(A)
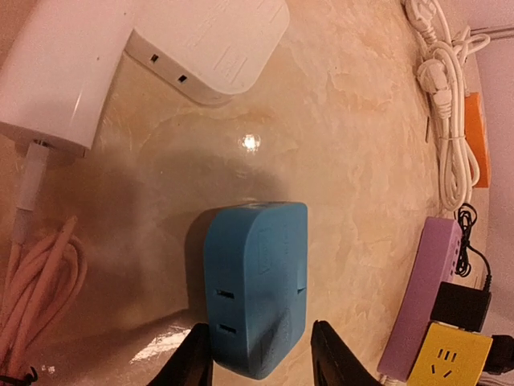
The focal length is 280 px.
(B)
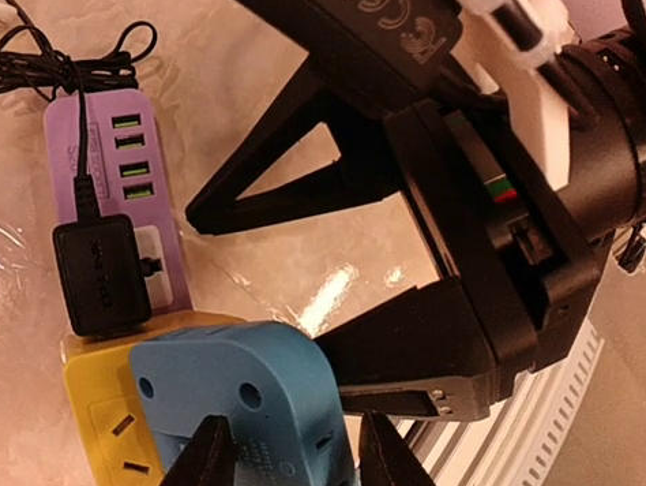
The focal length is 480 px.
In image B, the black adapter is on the left.
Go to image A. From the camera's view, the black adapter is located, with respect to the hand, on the right.
